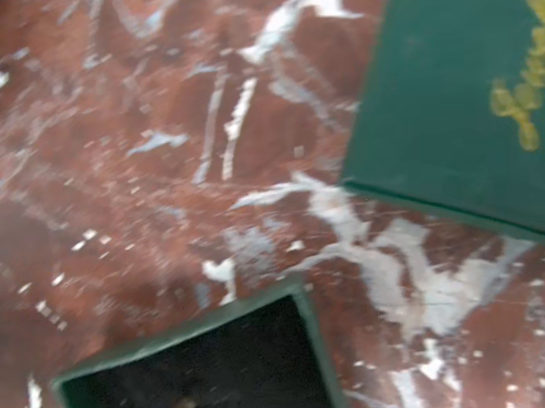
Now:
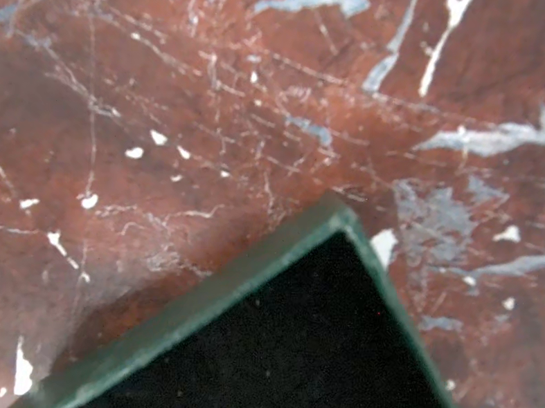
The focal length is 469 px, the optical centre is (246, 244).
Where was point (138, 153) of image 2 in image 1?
[80, 246]
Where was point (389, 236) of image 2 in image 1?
[228, 262]
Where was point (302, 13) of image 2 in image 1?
[152, 151]
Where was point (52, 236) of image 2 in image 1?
[40, 304]
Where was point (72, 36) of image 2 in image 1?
[34, 190]
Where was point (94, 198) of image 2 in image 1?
[60, 277]
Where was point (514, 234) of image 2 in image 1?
[298, 245]
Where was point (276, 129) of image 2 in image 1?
[152, 215]
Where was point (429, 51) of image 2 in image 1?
[222, 155]
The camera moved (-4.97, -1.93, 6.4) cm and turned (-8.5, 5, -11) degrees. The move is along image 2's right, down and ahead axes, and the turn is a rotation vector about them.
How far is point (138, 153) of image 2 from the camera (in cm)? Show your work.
Match in image 1: (80, 246)
Lens distortion: small, but non-square pixels can throw off triangulation
Depth ≈ 10.2 cm
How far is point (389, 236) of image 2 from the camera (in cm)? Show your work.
Match in image 1: (228, 262)
Lens distortion: small
Corrected for the turn = (228, 262) rotated by (8.5, -5, 11) degrees = (190, 185)
Parallax in x = 190 - 389 = -199 px
Pixels from centre = 190 - 246 = -56 px
Depth = (focal length × move right - pixels from centre × move ahead) / parallax = (469 × (-4.97) - (-56) × 6.4) / (-199) = (-2330.93 - (-358.4)) / (-199) = -1972.53 / (-199) = 9.9 cm
